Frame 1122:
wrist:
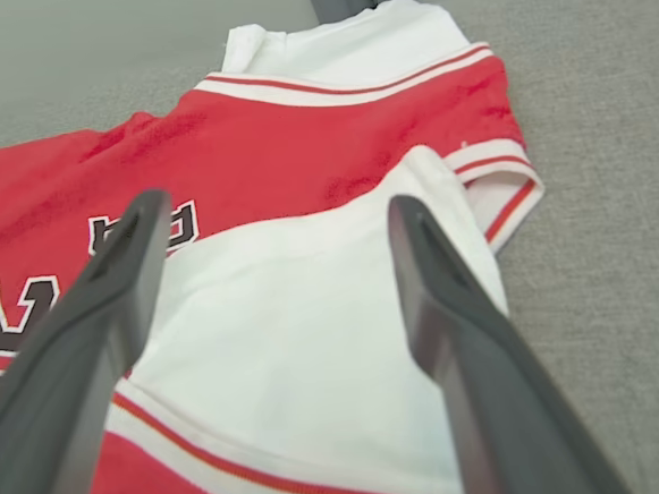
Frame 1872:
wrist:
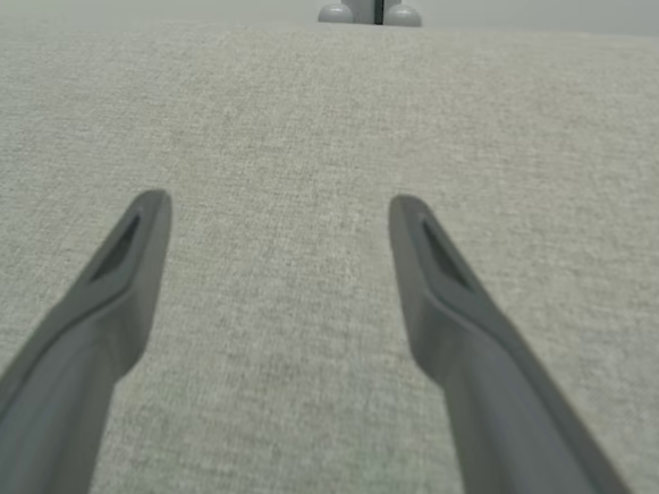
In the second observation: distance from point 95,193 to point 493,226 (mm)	136
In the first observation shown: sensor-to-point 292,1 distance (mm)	581
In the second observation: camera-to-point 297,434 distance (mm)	135
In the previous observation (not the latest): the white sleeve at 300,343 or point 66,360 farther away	white sleeve at 300,343
